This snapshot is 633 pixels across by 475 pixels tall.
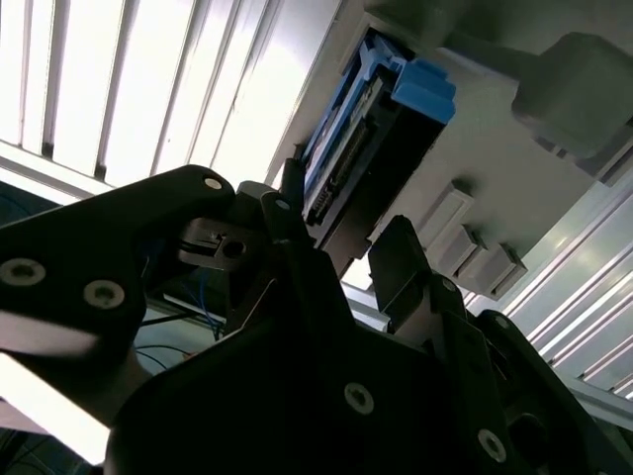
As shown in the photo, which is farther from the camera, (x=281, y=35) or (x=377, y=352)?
(x=281, y=35)

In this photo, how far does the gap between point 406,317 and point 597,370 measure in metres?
0.370

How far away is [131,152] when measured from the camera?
11.38 inches

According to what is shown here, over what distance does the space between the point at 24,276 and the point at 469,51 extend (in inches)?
8.01

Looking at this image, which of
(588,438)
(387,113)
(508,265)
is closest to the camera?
(588,438)

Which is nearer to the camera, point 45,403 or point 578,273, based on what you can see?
point 45,403

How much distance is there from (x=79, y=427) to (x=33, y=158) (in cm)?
30.7

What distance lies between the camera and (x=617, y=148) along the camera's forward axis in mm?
239

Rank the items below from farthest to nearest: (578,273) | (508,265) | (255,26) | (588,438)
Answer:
(578,273) → (508,265) → (255,26) → (588,438)

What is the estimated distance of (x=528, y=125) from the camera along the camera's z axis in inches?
4.88

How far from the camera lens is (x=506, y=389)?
10.1 centimetres

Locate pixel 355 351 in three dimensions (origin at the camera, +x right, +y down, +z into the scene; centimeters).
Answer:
(0.7, 2.2, 7.3)

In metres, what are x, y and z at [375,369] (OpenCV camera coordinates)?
(0.011, 0.024, 0.071)

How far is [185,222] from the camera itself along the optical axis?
9.5cm

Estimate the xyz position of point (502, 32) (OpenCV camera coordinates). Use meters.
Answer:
(0.110, -0.119, 0.228)

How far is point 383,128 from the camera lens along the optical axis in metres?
0.113

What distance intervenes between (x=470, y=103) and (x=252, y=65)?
0.465 feet

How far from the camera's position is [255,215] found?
0.110 m

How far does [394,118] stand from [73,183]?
0.943 feet

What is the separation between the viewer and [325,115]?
0.787 feet

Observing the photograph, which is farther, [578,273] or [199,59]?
[578,273]

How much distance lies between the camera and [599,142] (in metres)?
0.121

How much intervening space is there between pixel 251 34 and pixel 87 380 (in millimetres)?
233
